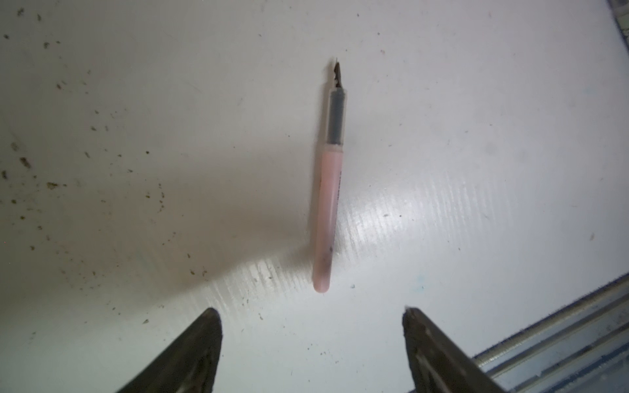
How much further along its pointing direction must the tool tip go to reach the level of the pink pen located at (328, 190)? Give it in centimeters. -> 5.1 centimeters.
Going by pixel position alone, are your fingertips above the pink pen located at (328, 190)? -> Nope.
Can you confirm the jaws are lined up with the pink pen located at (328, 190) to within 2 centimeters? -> Nope.
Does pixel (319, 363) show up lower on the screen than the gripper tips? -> Yep.
